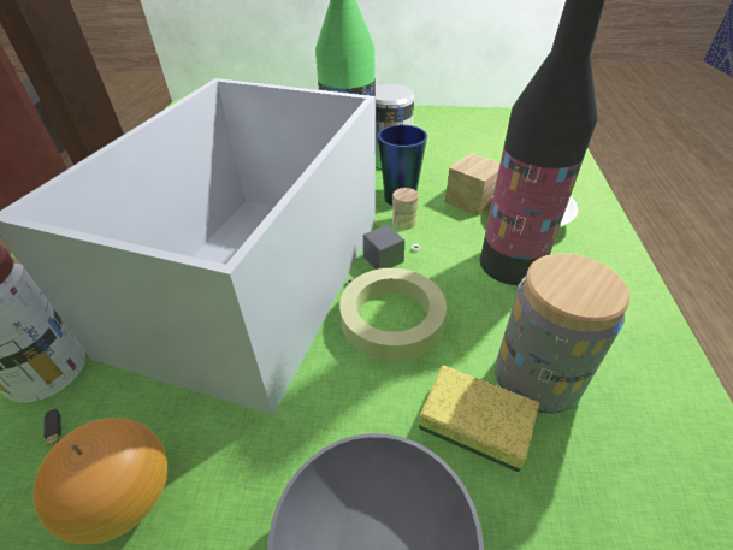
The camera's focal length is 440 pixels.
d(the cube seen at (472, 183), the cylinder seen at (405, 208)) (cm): 10
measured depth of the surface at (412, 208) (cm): 57
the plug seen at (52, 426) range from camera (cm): 38
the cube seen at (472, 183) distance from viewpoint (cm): 58
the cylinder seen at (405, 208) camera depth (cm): 56
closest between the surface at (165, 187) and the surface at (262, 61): surface at (165, 187)
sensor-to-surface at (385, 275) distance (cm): 49
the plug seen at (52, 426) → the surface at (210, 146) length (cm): 34
